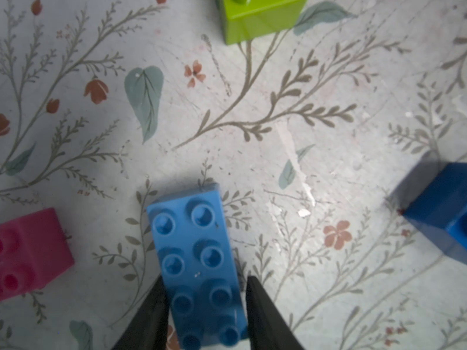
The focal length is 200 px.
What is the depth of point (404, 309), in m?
0.099
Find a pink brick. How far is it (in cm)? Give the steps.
Pixel: (12, 257)
Edges: (2, 223), (26, 293)
Size in the image = sqrt((26 - 2)**2 + (293 - 223)**2) = 74 px
True size ~ 3.1 cm
Distance = focal length * true size / size in the image = 200 * 3.1 / 74 = 8.4 cm
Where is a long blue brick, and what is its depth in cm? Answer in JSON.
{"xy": [191, 242], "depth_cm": 8.2}
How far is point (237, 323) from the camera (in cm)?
8.4
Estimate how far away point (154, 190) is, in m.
0.101
